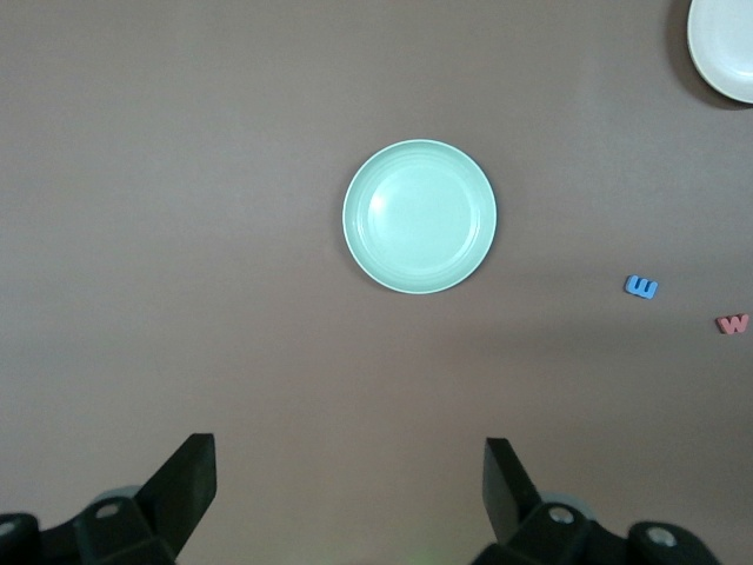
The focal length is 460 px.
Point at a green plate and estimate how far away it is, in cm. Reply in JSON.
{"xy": [419, 211], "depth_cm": 61.3}
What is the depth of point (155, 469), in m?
0.694
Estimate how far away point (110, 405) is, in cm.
68.1
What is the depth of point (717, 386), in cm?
63.8
